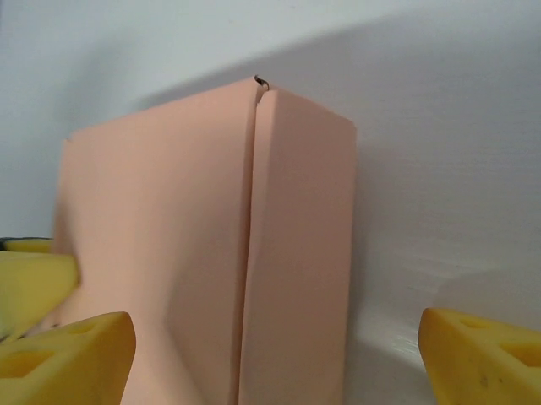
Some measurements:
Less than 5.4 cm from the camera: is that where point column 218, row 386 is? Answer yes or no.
No
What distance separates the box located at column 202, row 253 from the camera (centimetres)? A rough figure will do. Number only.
9
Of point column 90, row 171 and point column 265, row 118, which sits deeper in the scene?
point column 90, row 171
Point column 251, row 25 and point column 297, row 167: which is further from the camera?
point column 251, row 25
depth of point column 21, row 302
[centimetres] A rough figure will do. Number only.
13
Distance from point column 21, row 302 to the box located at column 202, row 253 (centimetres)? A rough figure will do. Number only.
10
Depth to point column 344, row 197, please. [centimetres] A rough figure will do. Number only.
9
